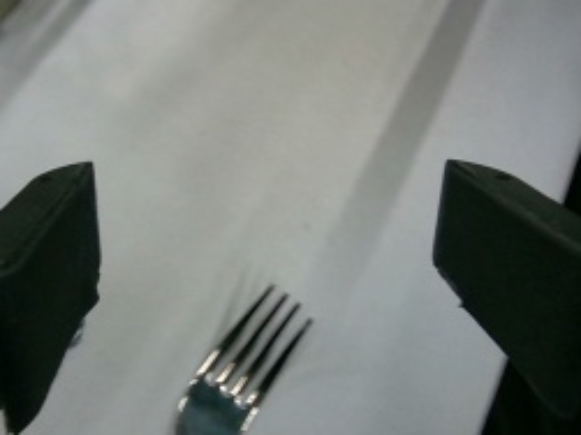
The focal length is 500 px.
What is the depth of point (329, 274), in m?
0.193
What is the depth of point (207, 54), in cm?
22.1
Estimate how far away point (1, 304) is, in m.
0.065
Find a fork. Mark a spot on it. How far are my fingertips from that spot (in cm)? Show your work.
Where the fingertips would meet: at (271, 191), depth ≈ 11.4 cm
Fork: at (221, 403), depth ≈ 17.5 cm
Forward = object depth − fingertip depth = 17.5 − 11.4 = 6.1 cm
Right of the fingertips ≈ -1.2 cm
Down from the fingertips ≈ 7.8 cm
Straight-line distance = √(forward² + right² + down²) = √(6.1² + (-1.2)² + 7.8²) = 10.0 cm
